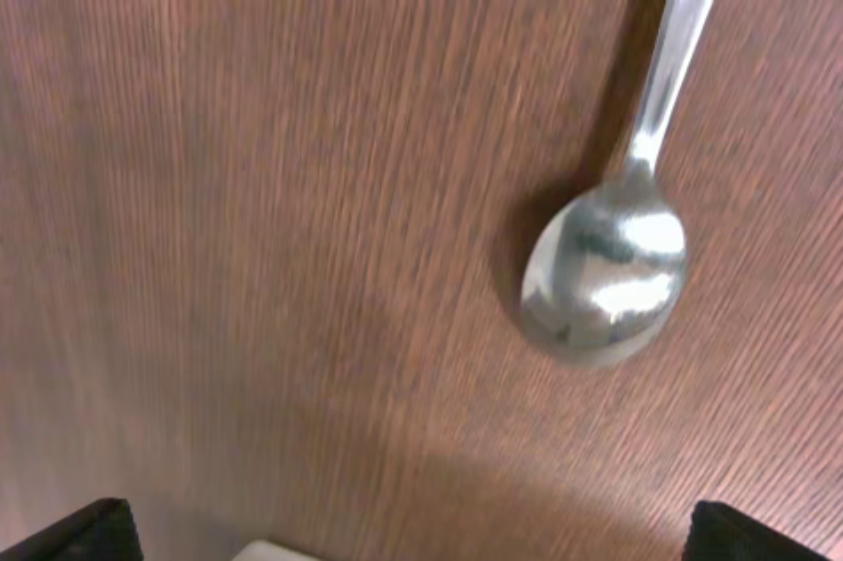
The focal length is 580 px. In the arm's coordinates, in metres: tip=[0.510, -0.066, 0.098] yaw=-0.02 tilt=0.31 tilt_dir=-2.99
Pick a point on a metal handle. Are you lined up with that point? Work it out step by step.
Metal handle: at (680, 54)
Going straight down, the gripper lands at: (504, 283)
Error right in the picture ≈ 0.038 m
Error up in the picture ≈ 0.068 m
Picture right, in the arm's axes = (cos(yaw), sin(yaw)) = (cos(-0.02), sin(-0.02)) = (1.000, -0.020)
Picture up, in the arm's axes = (-sin(yaw), cos(yaw)) = (0.020, 1.000)
Move = error right × picture right + error up × picture up = 0.038 × (1.000, -0.020) + 0.068 × (0.020, 1.000) = (0.039, 0.067) m
Goal = tip + move = (0.510, -0.066) + (0.039, 0.067) = (0.549, 0.001) m
Length of the move = √(0.039² + 0.067²) = 0.078 m
Lined up (within 0.02 m)? 0.078 ≥ 0.02, so no
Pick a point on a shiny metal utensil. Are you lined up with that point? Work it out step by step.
Shiny metal utensil: at (606, 274)
Going straight down, the gripper lands at: (504, 283)
Error right in the picture ≈ 0.030 m
Error up in the picture ≈ 0.010 m
Picture right, in the arm's axes = (cos(yaw), sin(yaw)) = (cos(-0.02), sin(-0.02)) = (1.000, -0.020)
Picture up, in the arm's axes = (-sin(yaw), cos(yaw)) = (0.020, 1.000)
Move = error right × picture right + error up × picture up = 0.030 × (1.000, -0.020) + 0.010 × (0.020, 1.000) = (0.030, 0.009) m
Goal = tip + move = (0.510, -0.066) + (0.030, 0.009) = (0.540, -0.057) m
Length of the move = √(0.030² + 0.009²) = 0.031 m
Lined up (within 0.02 m)? 0.031 ≥ 0.02, so no
